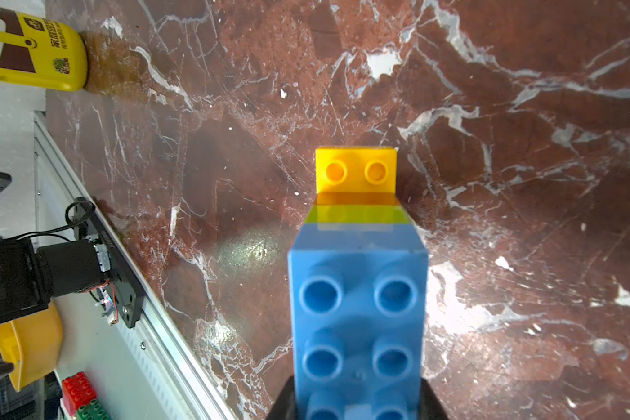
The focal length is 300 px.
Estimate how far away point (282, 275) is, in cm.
24.1
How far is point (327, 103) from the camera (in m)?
0.194
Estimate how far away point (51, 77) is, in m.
0.357
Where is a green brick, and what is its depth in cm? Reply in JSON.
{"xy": [93, 419], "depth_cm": 51.8}
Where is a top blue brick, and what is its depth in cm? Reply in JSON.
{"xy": [357, 265], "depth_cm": 6.9}
